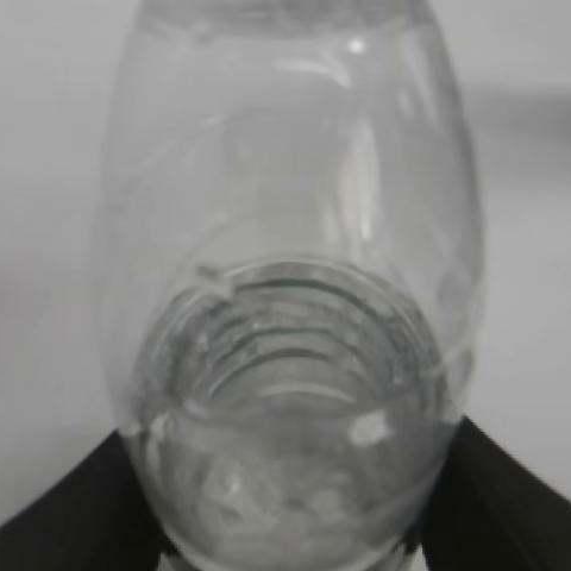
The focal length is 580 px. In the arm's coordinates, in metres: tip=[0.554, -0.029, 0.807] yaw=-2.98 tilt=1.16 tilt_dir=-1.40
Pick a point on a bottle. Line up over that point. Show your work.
Bottle: at (289, 262)
Spot straight below the gripper: (296, 542)
Error right in the picture ≈ -0.002 m
Error up in the picture ≈ 0.117 m
Picture right, in the arm's axes = (cos(yaw), sin(yaw)) = (cos(-2.98), sin(-2.98)) = (-0.987, -0.161)
Picture up, in the arm's axes = (-sin(yaw), cos(yaw)) = (0.161, -0.987)
Move = error right × picture right + error up × picture up = -0.002 × (-0.987, -0.161) + 0.117 × (0.161, -0.987) = (0.021, -0.115) m
Goal = tip + move = (0.554, -0.029) + (0.021, -0.115) = (0.575, -0.144) m
Distance to move = √(0.021² + (-0.115)²) = 0.117 m
Lined up already (within 0.02 m)? 0.117 ≥ 0.02, so no
